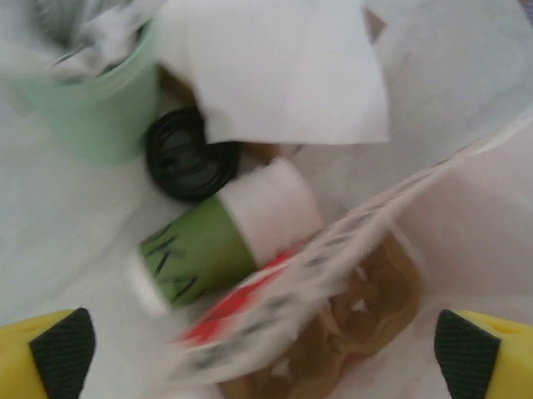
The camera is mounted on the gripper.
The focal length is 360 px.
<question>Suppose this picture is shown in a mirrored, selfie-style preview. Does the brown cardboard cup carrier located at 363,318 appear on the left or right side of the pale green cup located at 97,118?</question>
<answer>left</answer>
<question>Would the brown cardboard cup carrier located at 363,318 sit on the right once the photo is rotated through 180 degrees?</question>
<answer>no</answer>
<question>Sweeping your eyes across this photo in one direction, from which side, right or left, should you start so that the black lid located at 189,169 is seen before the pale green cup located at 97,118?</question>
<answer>right</answer>
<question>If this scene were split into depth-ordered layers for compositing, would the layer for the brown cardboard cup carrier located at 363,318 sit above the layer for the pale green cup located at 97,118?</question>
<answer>no</answer>
